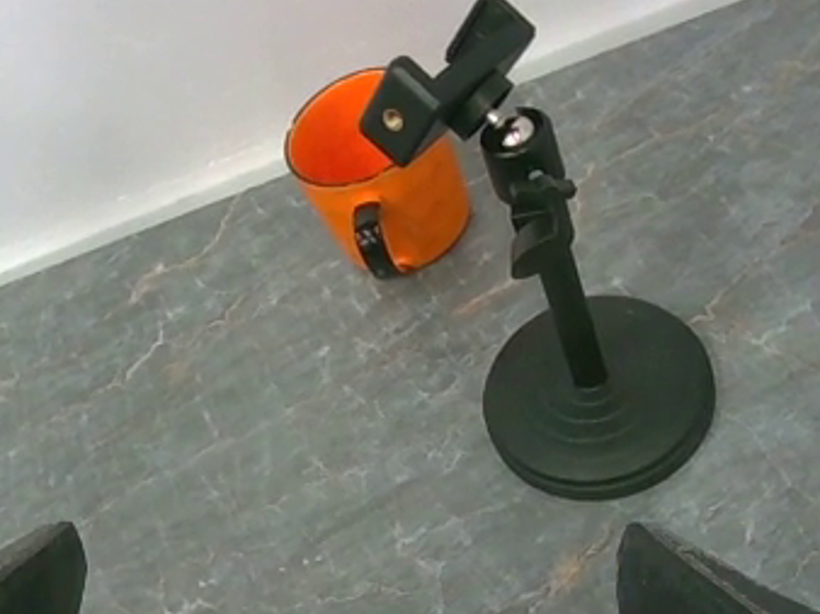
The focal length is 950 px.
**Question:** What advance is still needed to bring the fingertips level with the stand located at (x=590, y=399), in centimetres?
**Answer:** About 22.0 centimetres, forward only.

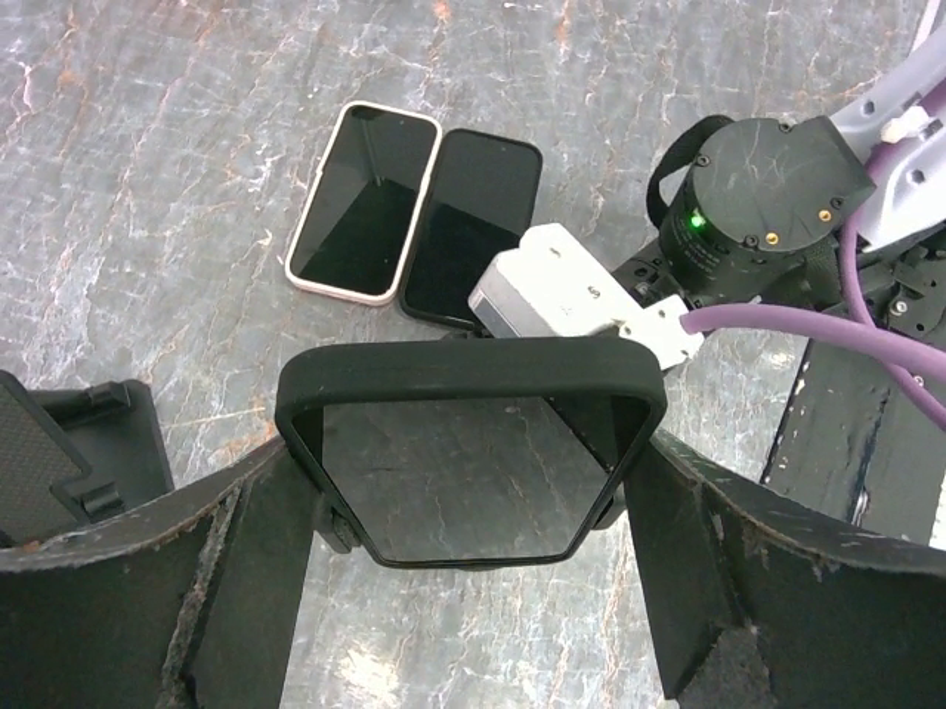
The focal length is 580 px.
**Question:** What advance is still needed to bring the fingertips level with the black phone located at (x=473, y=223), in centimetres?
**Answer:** About 24.9 centimetres, forward only.

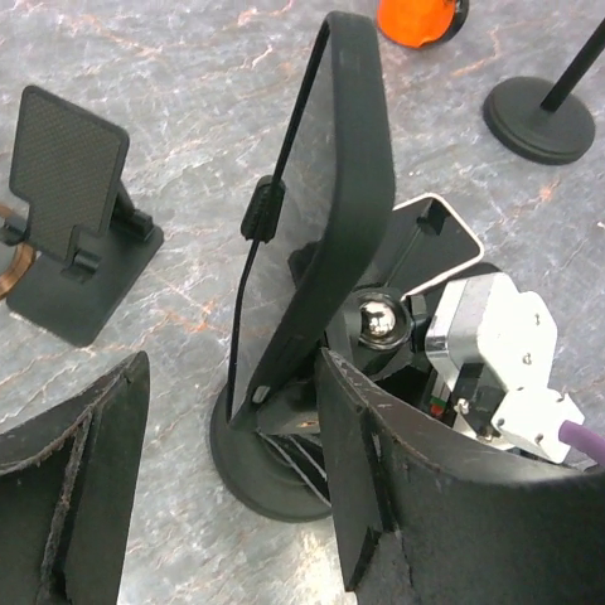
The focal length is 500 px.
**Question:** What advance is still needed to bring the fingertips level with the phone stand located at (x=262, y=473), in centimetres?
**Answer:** About 3.8 centimetres, forward only.

